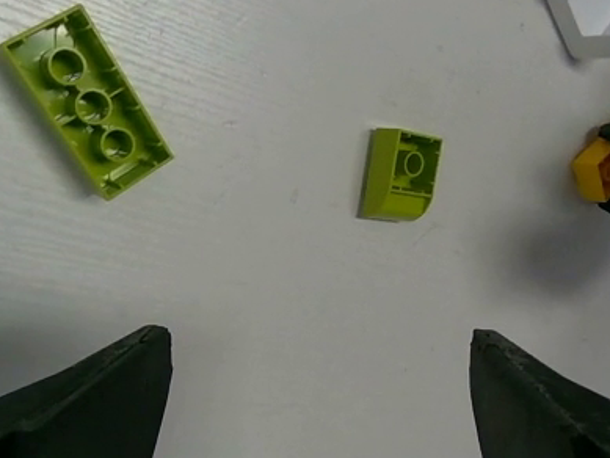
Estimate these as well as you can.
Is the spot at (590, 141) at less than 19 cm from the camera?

No.

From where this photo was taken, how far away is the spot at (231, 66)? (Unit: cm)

I'd estimate 28.2 cm.

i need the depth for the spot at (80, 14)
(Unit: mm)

227 mm.

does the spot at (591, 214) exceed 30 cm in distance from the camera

Yes.

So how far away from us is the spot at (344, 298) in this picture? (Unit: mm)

About 337 mm from the camera.

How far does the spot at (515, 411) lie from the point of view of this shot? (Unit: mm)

Approximately 106 mm.

